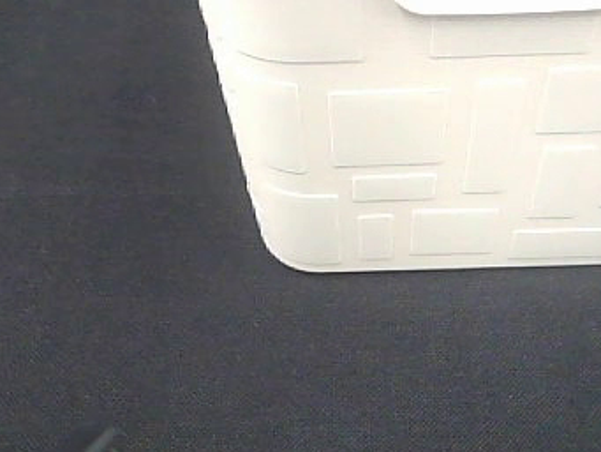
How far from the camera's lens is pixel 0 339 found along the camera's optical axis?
423 mm

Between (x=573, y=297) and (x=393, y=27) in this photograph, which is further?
(x=573, y=297)

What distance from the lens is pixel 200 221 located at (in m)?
0.466

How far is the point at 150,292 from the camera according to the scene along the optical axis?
43.7 cm

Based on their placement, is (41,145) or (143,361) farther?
(41,145)

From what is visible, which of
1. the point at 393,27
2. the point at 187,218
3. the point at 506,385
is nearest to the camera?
the point at 393,27

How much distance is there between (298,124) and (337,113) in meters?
0.017

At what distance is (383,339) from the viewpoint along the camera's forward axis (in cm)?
41.3

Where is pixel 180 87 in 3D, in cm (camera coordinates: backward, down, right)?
(-53.5, -8.2, -7.1)

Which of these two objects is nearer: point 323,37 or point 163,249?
point 323,37

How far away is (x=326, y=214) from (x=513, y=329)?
105 millimetres

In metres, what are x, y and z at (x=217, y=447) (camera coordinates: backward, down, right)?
(-0.381, 0.095, -0.036)

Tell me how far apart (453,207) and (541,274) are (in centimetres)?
7.1

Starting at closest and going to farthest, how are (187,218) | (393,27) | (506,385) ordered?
(393,27) < (506,385) < (187,218)

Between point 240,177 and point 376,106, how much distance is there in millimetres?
155

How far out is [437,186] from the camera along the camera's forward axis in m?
0.384

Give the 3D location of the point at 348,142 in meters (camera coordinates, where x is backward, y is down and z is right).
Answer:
(-0.362, -0.034, 0.020)

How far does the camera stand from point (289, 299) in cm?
43.1

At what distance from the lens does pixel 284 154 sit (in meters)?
0.372

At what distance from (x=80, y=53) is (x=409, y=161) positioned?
0.272m

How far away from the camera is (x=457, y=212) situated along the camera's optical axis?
1.313ft

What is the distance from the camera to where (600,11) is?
305 mm

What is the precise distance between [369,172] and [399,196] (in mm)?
23
